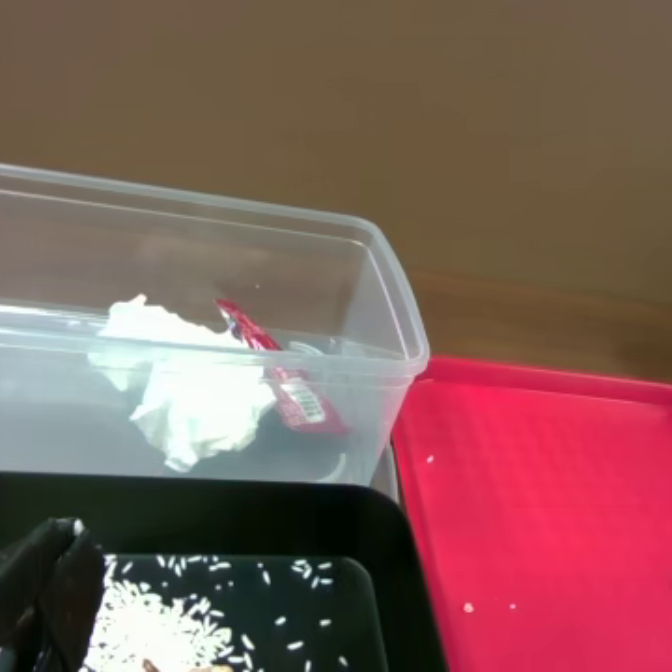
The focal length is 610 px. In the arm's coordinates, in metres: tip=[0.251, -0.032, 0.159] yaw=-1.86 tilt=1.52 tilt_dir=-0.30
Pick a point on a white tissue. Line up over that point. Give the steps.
White tissue: pixel (206, 400)
Spot straight below the gripper: below the image
Gap right in the image: about -0.062 m
Gap up in the image: about 0.160 m
Image right, in the arm's axes = (cos(yaw), sin(yaw)) = (cos(-1.86), sin(-1.86)) = (-0.285, -0.958)
Image up, in the arm's axes = (-sin(yaw), cos(yaw)) = (0.958, -0.285)
Move = gap right * image right + gap up * image up = -0.062 * (-0.285, -0.958) + 0.160 * (0.958, -0.285) = (0.171, 0.014) m
Goal = tip + move = (0.251, -0.032) + (0.171, 0.014) = (0.422, -0.018) m
Length of the move = sqrt(0.171^2 + 0.014^2) = 0.172 m
Lined up to begin with (within 0.02 m)? 0.172 >= 0.02, so no
